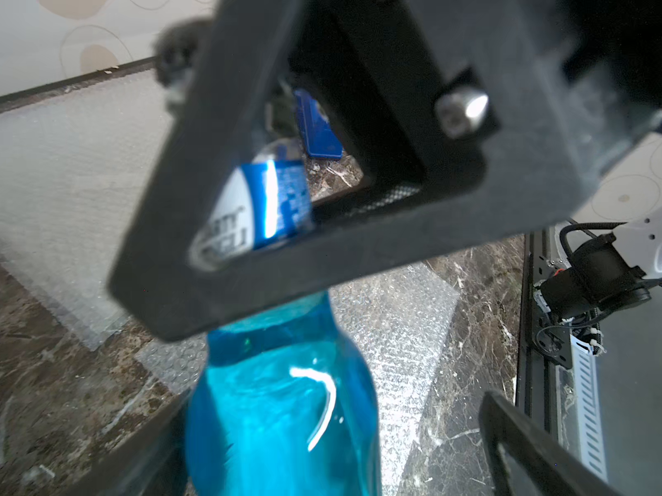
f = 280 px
The bubble wrap at (50, 166): lateral and vertical shift needed to align the TCP?
A. right: 30.9 centimeters; up: 2.7 centimeters
B. left: 30.9 centimeters; down: 2.7 centimeters
C. left: 30.9 centimeters; up: 2.7 centimeters
D. right: 30.9 centimeters; down: 2.7 centimeters
=> C
Estimate depth: the bubble wrap at (50, 166).
A. 29.6 centimeters
B. 13.6 centimeters
=> A
